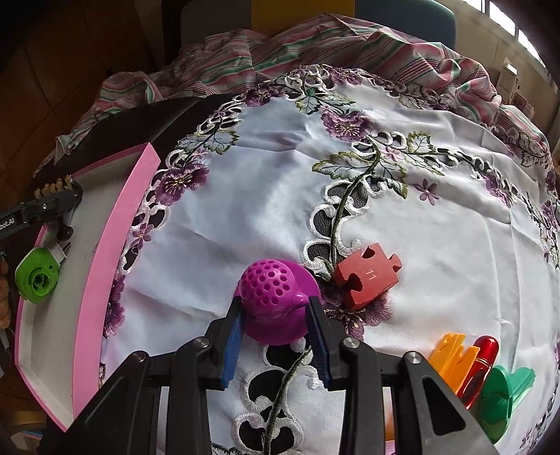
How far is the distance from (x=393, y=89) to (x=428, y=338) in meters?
0.383

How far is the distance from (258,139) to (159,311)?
0.625 feet

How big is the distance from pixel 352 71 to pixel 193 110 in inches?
11.09

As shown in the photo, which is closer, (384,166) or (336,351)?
(336,351)

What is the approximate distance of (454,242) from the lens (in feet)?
0.465

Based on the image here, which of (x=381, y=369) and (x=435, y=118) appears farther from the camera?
(x=435, y=118)

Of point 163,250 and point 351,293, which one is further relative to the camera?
point 163,250

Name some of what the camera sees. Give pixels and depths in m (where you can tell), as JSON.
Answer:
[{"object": "red glossy cylinder", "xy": [483, 364]}, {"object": "pink striped fabric", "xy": [315, 46]}, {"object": "embroidered white cloth", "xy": [263, 175], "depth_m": 0.186}, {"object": "magenta perforated ball-shaped toy", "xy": [273, 294], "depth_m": 0.095}]

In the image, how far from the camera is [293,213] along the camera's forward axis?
165 millimetres

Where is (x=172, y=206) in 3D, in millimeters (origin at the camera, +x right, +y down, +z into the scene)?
(-93, -35, 178)

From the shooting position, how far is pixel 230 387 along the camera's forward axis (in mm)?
110

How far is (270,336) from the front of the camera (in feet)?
0.376

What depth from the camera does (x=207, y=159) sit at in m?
0.205

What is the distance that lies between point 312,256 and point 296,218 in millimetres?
33

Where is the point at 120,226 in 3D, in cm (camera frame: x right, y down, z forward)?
(-13.4, -1.6, 15.2)

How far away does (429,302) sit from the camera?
0.123m

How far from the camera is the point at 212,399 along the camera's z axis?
0.346 feet

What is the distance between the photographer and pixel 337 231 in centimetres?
15.6
